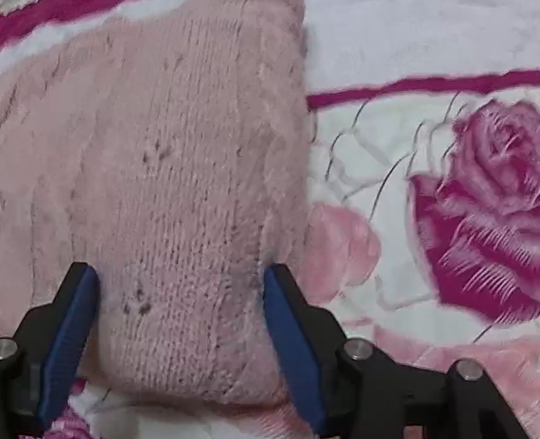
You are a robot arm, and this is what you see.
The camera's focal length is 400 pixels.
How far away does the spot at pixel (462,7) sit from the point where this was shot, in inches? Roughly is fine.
9 inches
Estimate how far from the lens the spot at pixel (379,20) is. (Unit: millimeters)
227 millimeters
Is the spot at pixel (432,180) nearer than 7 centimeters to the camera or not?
No
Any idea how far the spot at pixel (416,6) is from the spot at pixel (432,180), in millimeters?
145 millimeters
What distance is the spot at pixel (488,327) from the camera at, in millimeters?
116 millimeters
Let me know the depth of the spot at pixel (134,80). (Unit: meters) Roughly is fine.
0.16 meters
